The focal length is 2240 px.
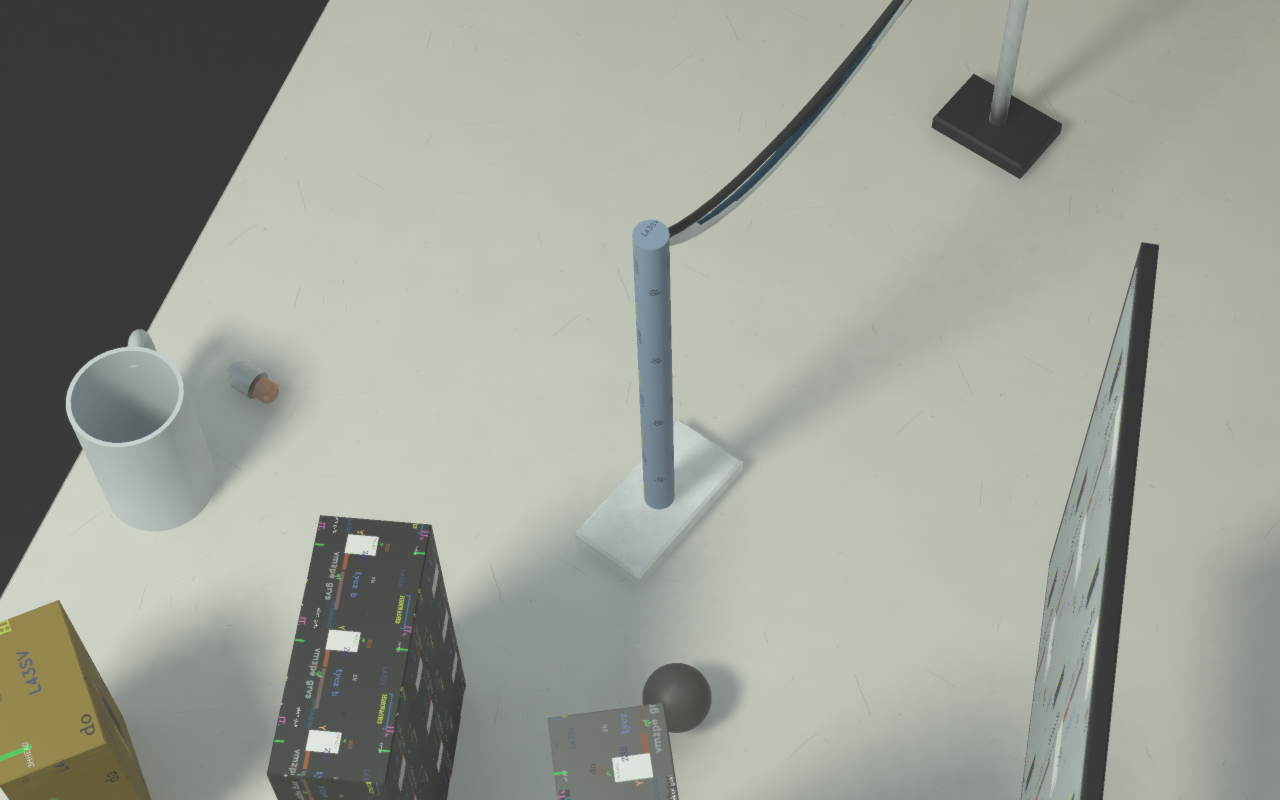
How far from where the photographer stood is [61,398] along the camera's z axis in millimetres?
2255

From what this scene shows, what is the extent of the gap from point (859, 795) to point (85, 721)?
1.522ft

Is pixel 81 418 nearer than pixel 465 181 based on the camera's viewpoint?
Yes

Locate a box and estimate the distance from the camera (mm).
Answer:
[370, 670], 1185 mm

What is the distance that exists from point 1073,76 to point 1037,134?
0.247ft

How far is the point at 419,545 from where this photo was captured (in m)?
1.22

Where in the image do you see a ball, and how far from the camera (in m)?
[679,695], 1.360 m

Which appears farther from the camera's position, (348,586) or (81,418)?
(81,418)

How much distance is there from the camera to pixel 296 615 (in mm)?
1440

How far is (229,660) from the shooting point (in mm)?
1424

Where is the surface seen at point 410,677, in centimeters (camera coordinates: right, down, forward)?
(-12.3, 14.9, 120.1)

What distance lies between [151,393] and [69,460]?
79.8 cm

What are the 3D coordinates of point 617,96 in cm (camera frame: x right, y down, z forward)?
(-1.7, -22.4, 165.6)

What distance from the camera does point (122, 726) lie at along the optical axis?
1.37 metres

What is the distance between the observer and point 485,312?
155.9 centimetres

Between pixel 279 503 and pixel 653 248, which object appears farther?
pixel 279 503

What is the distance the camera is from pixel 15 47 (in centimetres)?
249.7

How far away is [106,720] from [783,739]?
0.41 meters

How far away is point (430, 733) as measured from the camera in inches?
50.56
